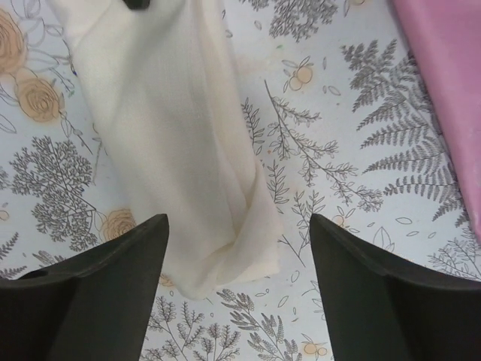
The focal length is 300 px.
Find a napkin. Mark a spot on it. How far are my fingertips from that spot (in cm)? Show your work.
Where the fingertips would meet: pixel (238, 221), depth: about 14.9 cm
Napkin: pixel (154, 68), depth: about 16.2 cm
Ahead = object depth - fingertip depth = 16.2 - 14.9 = 1.3 cm
Right of the fingertips: about -4.6 cm
Down from the fingertips: about -8.3 cm
Distance = sqrt(ahead^2 + right^2 + down^2) = sqrt(1.3^2 + (-4.6)^2 + (-8.3)^2) = 9.6 cm
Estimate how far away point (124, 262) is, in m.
0.096
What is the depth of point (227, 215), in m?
0.194
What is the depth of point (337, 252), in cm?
10.8
